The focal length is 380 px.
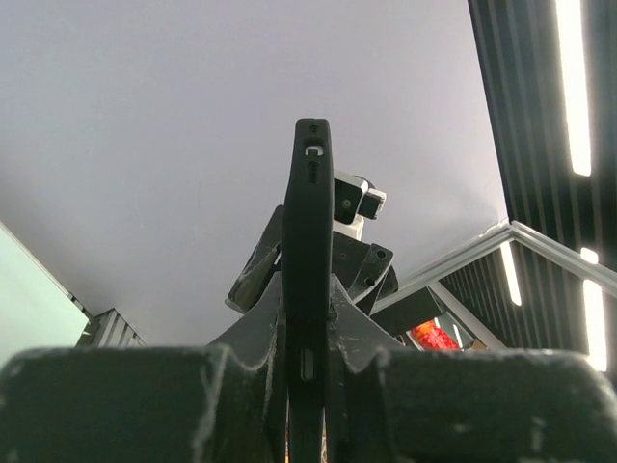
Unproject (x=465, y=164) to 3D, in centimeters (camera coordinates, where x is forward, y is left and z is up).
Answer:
(86.1, -35.2, 16.1)

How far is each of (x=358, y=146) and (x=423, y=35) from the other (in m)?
0.24

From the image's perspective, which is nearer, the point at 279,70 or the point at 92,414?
the point at 92,414

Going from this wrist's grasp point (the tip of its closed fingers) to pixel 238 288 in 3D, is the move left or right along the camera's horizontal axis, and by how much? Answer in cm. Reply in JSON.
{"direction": "left", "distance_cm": 4.9}

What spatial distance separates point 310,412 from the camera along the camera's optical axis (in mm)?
104

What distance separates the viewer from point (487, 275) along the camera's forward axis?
3964 mm

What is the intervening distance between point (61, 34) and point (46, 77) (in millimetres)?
74

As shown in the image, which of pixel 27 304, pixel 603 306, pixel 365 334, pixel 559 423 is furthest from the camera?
pixel 603 306

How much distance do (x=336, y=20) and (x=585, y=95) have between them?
68.38 inches

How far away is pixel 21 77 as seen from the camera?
60.8cm

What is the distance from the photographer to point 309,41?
68.9 centimetres

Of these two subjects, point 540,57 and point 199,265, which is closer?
point 199,265

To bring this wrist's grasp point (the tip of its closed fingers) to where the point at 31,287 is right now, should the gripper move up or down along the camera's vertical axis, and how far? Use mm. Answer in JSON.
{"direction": "down", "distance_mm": 70}

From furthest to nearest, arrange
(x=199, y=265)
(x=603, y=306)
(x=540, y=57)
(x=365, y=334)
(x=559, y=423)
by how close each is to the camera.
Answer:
(x=603, y=306) → (x=540, y=57) → (x=199, y=265) → (x=365, y=334) → (x=559, y=423)

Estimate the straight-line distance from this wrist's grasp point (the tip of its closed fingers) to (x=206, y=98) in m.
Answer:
0.63

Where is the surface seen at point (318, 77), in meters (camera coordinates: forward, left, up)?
(0.716, -0.013, 0.299)

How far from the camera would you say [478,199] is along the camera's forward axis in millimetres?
907

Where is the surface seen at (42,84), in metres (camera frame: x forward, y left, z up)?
(0.617, 0.446, 0.249)

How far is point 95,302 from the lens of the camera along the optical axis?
31.02 inches

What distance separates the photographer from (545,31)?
194.0 cm

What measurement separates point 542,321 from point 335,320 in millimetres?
3839

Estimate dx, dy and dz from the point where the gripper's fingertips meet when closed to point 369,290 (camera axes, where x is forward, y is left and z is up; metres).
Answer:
(0.158, -0.049, -0.028)

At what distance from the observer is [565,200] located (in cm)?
225.4

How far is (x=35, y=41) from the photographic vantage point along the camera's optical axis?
0.59 m

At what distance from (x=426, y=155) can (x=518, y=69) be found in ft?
6.13

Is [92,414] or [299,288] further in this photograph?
[299,288]

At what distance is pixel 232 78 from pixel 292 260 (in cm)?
67.1
